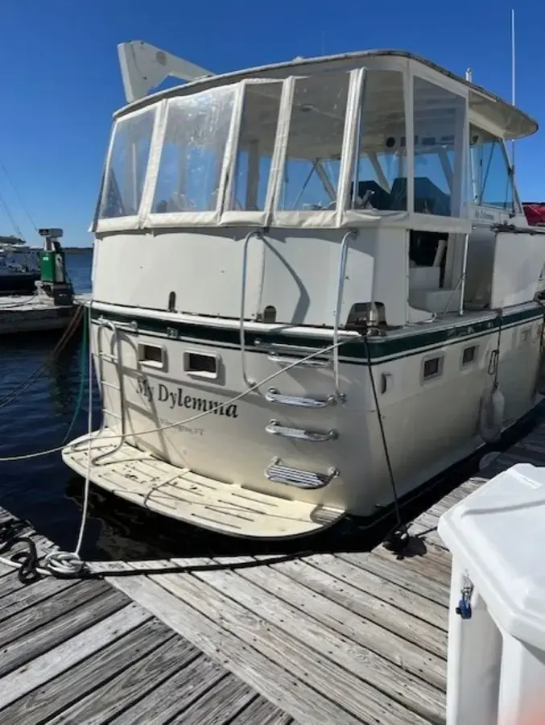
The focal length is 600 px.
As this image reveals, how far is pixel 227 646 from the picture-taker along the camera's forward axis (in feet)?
9.94

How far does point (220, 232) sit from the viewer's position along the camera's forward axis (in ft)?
16.2

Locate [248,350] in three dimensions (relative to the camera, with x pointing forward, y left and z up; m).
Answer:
(4.72, 0.19, 0.09)

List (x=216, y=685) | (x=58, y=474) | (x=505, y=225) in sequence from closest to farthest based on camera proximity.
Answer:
(x=216, y=685) → (x=505, y=225) → (x=58, y=474)

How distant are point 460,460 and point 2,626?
4.59m

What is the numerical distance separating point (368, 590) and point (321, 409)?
4.64 ft

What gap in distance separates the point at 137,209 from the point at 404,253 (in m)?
2.65

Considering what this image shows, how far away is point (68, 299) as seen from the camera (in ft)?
66.2

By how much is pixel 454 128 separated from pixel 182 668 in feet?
16.1

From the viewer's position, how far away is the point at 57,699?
2668 millimetres

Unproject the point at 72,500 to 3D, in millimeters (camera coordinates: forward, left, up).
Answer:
(6742, 2262, -1558)

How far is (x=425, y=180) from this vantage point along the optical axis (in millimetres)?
5430

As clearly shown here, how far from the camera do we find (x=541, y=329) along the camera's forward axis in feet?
25.7

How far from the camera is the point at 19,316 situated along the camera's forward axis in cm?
1831

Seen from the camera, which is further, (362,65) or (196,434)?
(196,434)

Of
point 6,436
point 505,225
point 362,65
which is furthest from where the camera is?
point 6,436

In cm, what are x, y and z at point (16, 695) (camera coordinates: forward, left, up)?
(269, 115, -150)

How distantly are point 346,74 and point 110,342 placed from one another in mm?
3261

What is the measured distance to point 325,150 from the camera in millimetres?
5133

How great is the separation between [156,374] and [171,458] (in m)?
0.85

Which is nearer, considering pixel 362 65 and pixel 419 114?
pixel 362 65

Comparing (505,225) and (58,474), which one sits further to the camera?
(58,474)

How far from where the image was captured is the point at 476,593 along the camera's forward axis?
5.41 ft
